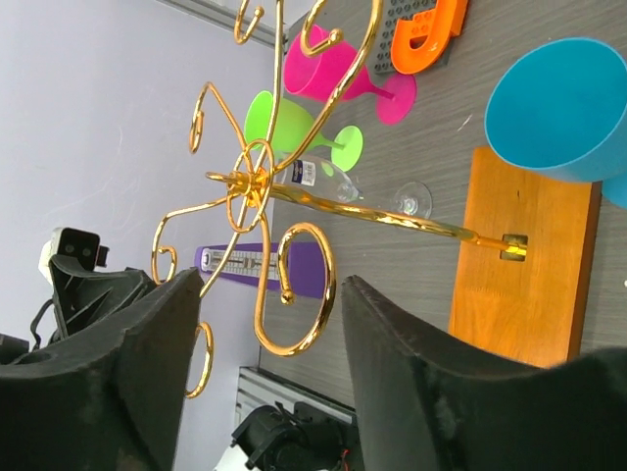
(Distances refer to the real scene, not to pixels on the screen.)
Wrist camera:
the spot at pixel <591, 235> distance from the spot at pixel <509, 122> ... 149 millimetres.
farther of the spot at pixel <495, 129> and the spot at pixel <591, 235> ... The spot at pixel <591, 235>.
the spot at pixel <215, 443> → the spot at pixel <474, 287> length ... 639 millimetres.
